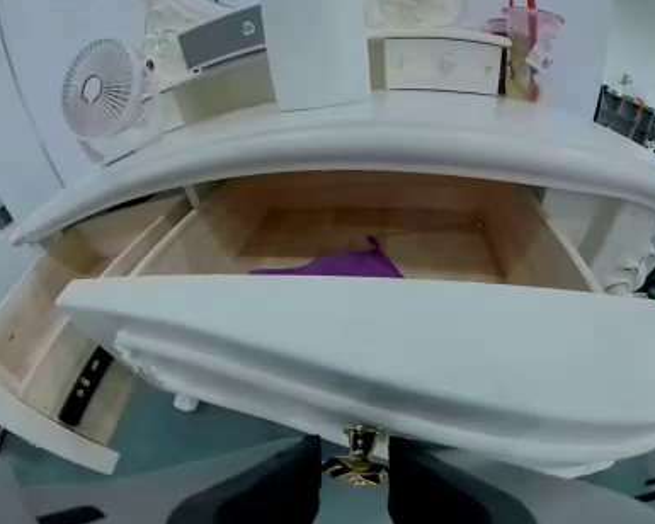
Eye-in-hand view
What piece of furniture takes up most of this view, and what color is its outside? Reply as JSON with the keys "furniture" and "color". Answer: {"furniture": "desk or dressing table", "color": "white"}
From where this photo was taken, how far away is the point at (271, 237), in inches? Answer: 12.7 inches
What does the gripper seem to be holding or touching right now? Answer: A gold-colored drawer knob
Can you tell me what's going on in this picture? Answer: A gripper with dark fingers is at the knob of an open drawer with a purple item inside, in a white desk or dressing table with a small fan on top.
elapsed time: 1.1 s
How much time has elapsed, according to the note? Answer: 1.1 seconds
